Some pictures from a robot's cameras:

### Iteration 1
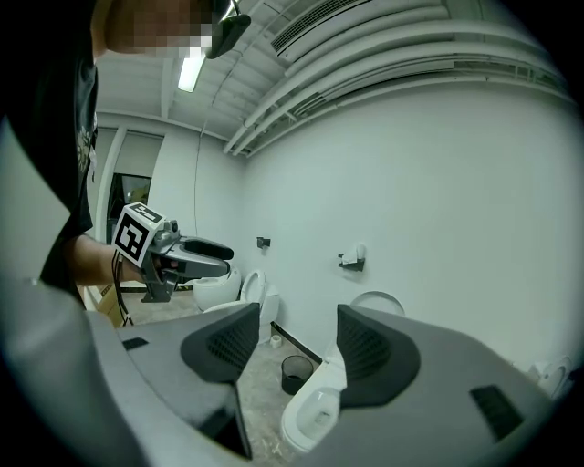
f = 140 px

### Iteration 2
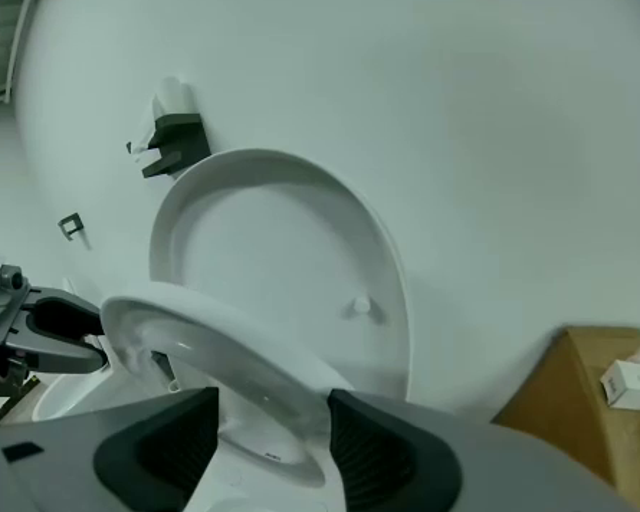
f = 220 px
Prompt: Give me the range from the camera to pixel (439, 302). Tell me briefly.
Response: Roughly 1.4 feet.

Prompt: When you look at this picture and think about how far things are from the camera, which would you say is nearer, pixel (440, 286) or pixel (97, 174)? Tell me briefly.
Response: That's pixel (440, 286).

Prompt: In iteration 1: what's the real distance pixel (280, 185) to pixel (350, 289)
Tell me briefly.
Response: It comes to 4.5 feet.

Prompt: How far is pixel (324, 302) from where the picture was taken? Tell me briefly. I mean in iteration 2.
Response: About 0.8 feet.

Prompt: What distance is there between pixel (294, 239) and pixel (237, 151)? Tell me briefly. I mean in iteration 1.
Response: About 6.4 feet, straight-line.

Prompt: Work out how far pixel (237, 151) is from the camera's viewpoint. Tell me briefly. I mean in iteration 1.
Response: Roughly 6.8 feet from the viewpoint.

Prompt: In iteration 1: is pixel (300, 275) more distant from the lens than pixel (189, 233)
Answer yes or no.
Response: no

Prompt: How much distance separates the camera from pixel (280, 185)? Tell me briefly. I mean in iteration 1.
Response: Close to 5.3 feet.

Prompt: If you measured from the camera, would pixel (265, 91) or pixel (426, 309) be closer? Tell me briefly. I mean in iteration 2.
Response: Pixel (265, 91) is nearer the lens.

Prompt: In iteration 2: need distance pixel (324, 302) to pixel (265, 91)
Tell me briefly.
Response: It's about 1.2 feet.

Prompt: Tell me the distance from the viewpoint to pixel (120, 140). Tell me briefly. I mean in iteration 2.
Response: Somewhere near 1.5 feet.

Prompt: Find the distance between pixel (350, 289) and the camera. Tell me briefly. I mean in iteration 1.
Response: 3.2 feet.

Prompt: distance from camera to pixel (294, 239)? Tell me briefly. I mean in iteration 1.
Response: Somewhere near 4.6 feet.

